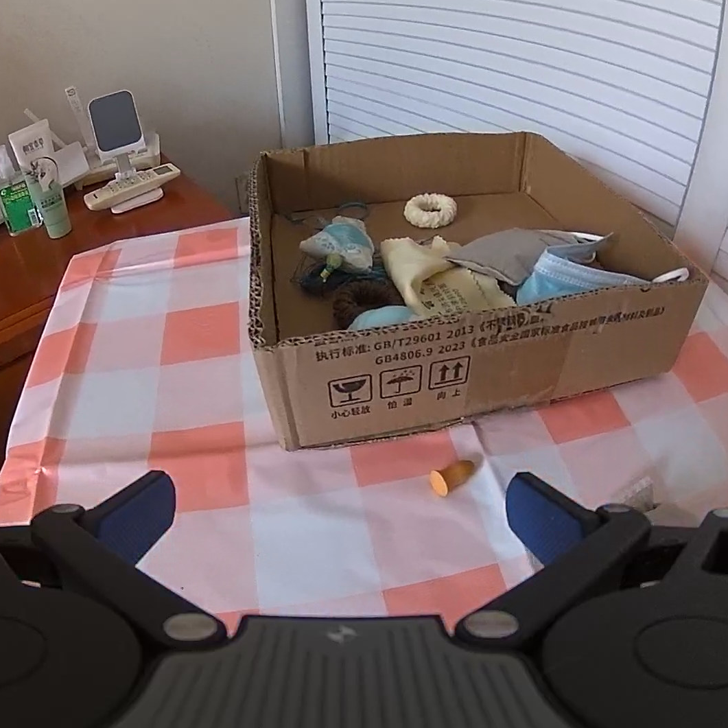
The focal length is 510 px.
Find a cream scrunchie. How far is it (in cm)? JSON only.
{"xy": [430, 209], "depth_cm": 42.3}
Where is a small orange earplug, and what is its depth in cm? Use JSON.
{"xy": [453, 477], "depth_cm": 24.8}
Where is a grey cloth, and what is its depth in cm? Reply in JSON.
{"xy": [511, 248], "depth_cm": 32.0}
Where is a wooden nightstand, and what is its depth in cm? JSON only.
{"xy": [4, 286], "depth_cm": 51.5}
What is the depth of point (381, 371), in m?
0.235
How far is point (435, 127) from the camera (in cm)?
71.3
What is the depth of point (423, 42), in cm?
64.4
